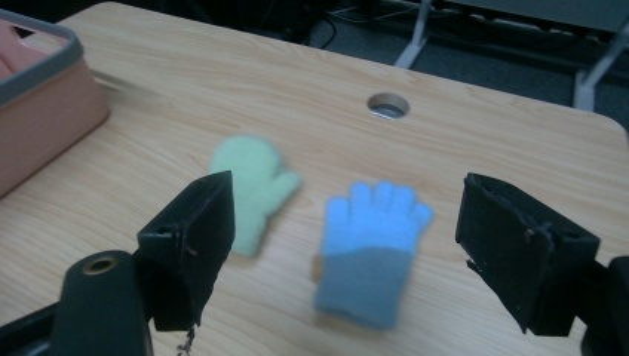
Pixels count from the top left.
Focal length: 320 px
Moving the pale green mitten over to the bright blue fingered glove requires a horizontal shift in the frame to the right.
the on-screen vertical direction for getting the pale green mitten to the bright blue fingered glove is down
